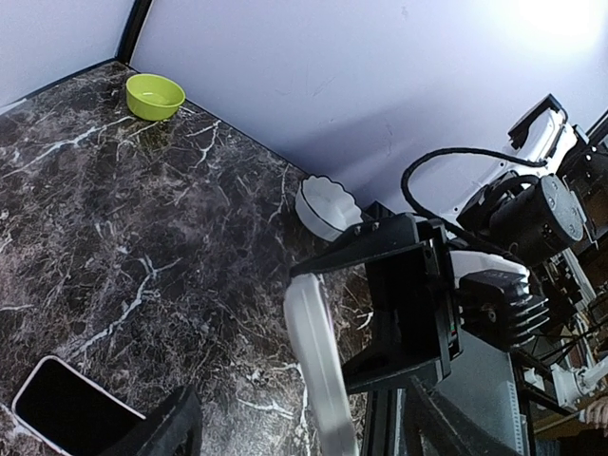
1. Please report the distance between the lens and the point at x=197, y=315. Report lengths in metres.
0.361 metres
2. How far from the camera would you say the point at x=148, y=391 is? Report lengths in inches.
10.9 inches
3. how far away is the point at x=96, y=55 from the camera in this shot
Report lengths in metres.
0.557 metres
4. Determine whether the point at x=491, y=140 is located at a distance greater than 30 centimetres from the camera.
yep
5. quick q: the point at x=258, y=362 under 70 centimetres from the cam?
yep
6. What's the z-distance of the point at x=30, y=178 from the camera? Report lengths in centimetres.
33.0 centimetres
